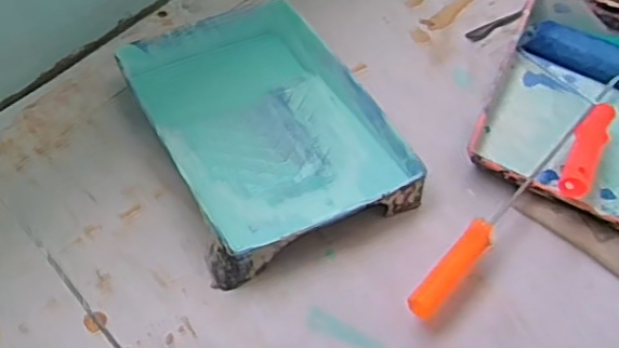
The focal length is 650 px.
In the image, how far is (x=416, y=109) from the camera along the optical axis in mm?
927

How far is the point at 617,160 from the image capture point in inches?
35.86

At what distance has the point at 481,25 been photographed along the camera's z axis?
1.03 m

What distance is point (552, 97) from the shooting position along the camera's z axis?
3.055ft

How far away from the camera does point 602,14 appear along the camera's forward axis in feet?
3.28

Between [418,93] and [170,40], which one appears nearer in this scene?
[170,40]

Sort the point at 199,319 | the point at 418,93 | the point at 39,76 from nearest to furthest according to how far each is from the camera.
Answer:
the point at 199,319 → the point at 39,76 → the point at 418,93

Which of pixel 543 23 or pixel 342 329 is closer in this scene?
pixel 342 329

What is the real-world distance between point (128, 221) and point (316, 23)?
44.6cm

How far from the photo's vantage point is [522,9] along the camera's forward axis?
973mm

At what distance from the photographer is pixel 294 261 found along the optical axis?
769 millimetres

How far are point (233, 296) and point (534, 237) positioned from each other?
1.191 ft

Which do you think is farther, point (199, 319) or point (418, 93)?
point (418, 93)

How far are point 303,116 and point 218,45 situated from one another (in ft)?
0.51

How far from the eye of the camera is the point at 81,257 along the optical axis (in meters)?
0.72

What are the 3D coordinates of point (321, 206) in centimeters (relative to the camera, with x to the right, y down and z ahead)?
(0.8, 3.7, 78.2)

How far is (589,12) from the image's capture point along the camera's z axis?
1000 millimetres

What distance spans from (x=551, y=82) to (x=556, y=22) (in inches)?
4.29

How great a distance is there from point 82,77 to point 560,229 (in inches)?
24.83

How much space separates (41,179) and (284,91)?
0.34 meters

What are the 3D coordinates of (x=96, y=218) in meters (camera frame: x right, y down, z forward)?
(-0.257, 0.055, 0.752)

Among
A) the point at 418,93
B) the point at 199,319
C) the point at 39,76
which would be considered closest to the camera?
the point at 199,319

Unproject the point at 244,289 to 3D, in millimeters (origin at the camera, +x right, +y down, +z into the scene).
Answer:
(-78, 128, 739)
